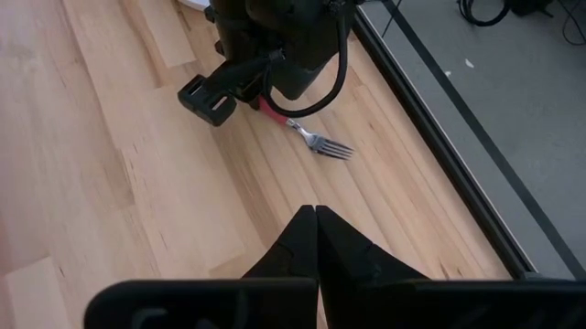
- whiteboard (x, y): not in this picture
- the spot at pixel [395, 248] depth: 0.37 m
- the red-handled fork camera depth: 0.40 m
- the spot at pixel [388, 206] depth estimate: 0.39 m
